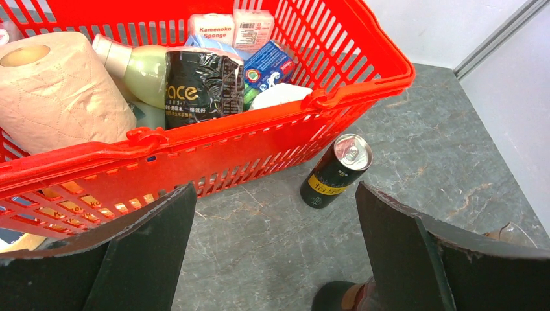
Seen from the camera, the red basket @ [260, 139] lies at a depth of 30 centimetres.
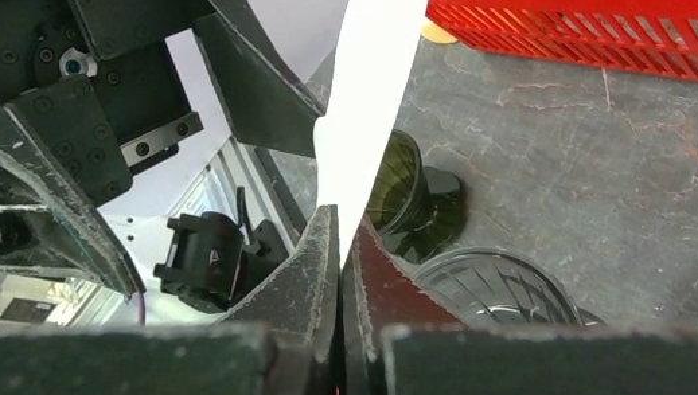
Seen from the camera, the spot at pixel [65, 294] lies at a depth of 103 centimetres.
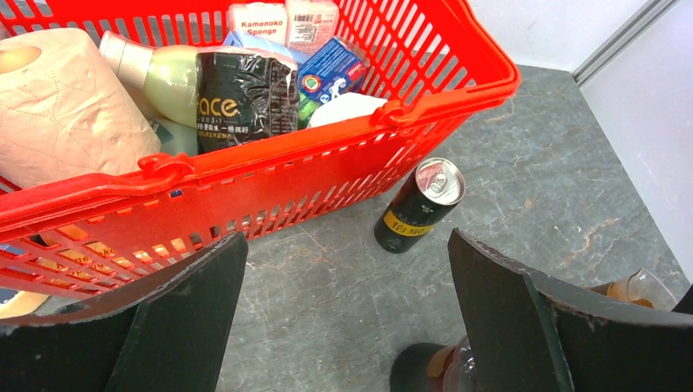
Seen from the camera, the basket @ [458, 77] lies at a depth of 38 centimetres.
